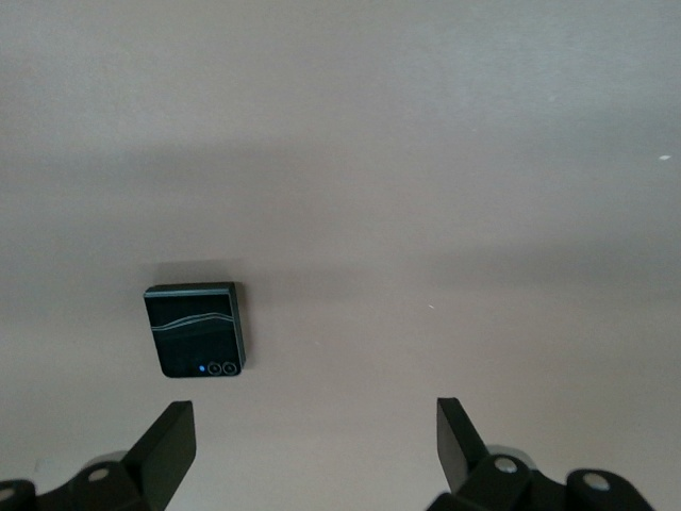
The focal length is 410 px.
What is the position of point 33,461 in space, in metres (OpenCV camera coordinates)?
(-0.312, 0.206, 0.412)

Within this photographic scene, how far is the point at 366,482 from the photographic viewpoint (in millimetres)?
414

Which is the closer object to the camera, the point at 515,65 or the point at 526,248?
the point at 515,65

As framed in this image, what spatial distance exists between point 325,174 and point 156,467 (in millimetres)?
235

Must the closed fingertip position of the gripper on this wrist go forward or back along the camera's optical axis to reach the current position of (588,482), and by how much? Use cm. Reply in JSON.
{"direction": "back", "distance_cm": 6.9}

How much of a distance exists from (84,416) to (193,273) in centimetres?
19.5

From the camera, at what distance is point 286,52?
11.28 inches

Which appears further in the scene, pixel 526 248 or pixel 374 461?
pixel 374 461

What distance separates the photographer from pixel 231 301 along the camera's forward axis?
332 mm

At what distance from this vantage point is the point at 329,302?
34.9 centimetres

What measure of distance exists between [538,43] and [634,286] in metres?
0.212

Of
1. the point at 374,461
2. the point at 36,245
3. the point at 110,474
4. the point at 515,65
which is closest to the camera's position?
the point at 110,474

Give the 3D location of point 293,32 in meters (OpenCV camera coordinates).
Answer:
(-0.035, -0.155, 0.282)

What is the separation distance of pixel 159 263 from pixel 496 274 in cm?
27.9

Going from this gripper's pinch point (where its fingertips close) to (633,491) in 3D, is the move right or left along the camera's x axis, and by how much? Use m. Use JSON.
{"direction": "right", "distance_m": 0.077}

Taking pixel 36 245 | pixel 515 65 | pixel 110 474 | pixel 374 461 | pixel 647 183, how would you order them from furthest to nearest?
pixel 374 461 → pixel 36 245 → pixel 647 183 → pixel 515 65 → pixel 110 474

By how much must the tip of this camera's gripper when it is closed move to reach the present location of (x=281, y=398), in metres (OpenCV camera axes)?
(-0.047, 0.072, 0.218)

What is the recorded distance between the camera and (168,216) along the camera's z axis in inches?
12.86

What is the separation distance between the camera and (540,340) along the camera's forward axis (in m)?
0.357

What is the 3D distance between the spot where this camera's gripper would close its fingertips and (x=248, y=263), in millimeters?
195

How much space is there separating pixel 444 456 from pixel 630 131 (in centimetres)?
28.9

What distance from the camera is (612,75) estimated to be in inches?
11.35

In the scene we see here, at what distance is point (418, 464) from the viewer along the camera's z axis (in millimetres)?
405

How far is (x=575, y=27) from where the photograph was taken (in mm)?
279

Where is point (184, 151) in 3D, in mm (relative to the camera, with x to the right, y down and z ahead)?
(-120, -80, 310)

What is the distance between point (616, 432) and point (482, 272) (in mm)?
219
